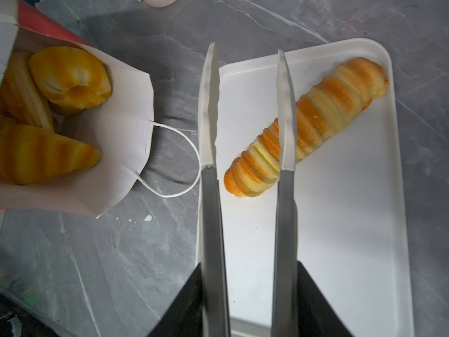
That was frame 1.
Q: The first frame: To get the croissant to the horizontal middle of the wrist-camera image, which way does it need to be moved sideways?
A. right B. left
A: A
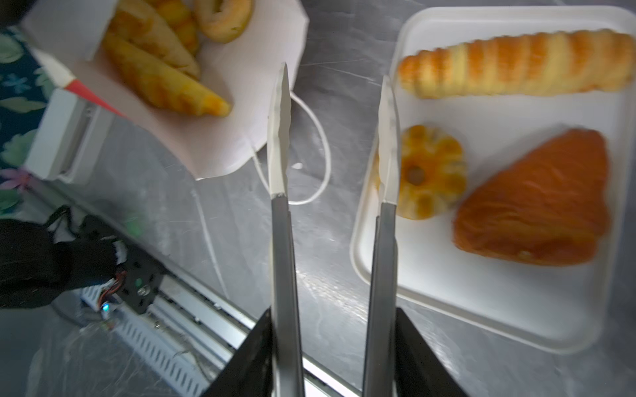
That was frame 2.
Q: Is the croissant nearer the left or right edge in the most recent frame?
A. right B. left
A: A
